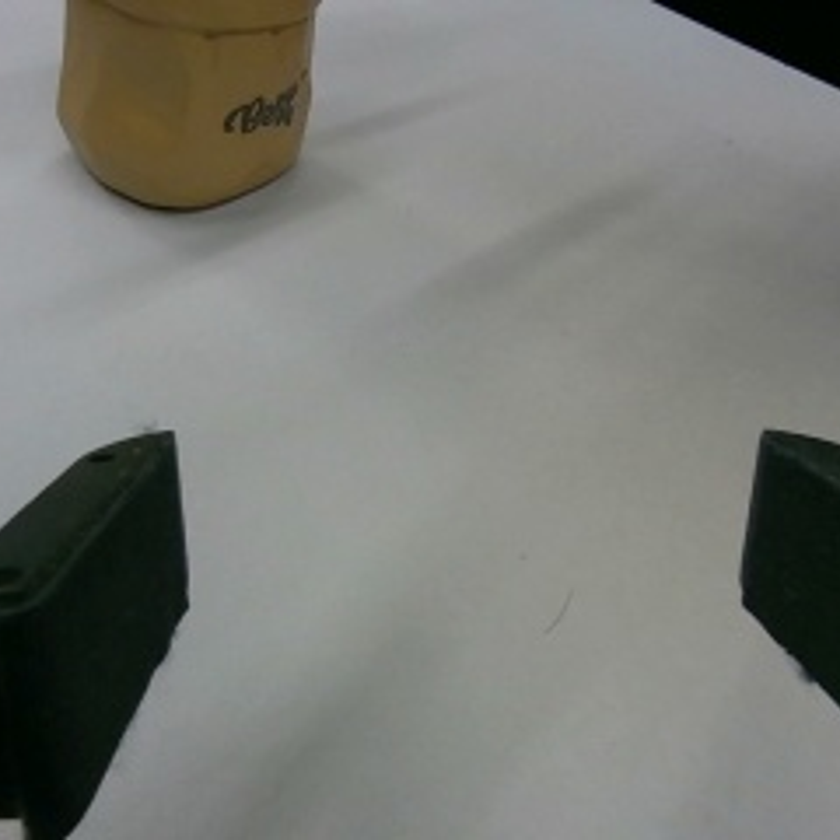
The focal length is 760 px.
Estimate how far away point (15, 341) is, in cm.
20.3
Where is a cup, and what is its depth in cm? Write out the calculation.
Location: (187, 92)
Opposite edges: (57, 105), (306, 105)
Size in the image = 306 - 57 = 249 px
Actual size ≈ 8.0 cm
Depth = focal length · actual size / size in the image = 760 · 8.0 / 249 = 24.4 cm
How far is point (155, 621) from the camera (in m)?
0.089
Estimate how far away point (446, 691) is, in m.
0.159
